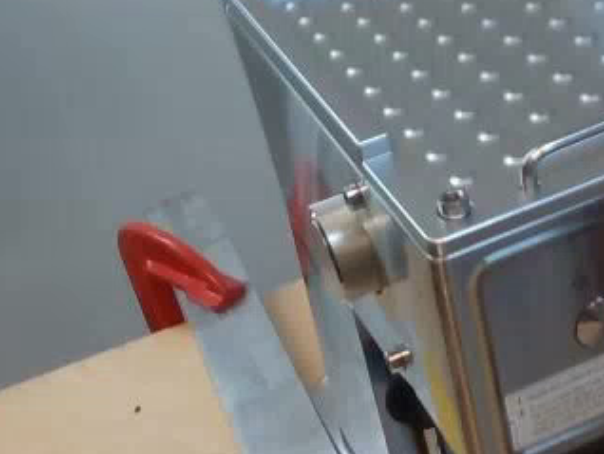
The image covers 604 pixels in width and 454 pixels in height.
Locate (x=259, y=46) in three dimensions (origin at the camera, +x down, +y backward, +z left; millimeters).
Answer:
(-65, -422, 15)

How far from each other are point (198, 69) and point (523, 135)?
88.9cm

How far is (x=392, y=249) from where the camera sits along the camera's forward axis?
348 mm

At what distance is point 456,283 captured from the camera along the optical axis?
1.039 feet

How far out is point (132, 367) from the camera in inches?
32.19

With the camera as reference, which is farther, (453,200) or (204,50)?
(204,50)

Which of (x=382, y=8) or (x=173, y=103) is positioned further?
(x=173, y=103)

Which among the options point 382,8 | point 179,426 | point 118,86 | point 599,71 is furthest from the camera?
point 118,86

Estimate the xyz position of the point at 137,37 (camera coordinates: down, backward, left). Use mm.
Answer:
(-187, -1165, 161)

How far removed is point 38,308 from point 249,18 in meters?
0.886

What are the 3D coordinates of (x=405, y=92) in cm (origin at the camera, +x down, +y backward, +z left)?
(-4.3, -37.1, -3.3)

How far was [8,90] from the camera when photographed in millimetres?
1144

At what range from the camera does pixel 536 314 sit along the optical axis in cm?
33.2

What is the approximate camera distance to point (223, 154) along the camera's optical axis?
49.17 inches

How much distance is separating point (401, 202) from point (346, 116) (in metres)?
0.044

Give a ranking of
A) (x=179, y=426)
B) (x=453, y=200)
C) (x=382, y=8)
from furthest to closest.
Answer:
(x=179, y=426), (x=382, y=8), (x=453, y=200)

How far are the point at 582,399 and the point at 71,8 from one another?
2.862 ft

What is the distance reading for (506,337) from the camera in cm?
33.3

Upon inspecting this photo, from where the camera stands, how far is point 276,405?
2.214 ft

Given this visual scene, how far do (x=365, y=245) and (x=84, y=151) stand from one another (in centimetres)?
84.9

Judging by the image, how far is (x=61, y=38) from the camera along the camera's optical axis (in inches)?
44.92

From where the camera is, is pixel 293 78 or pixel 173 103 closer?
pixel 293 78

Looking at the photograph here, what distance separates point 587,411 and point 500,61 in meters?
0.117
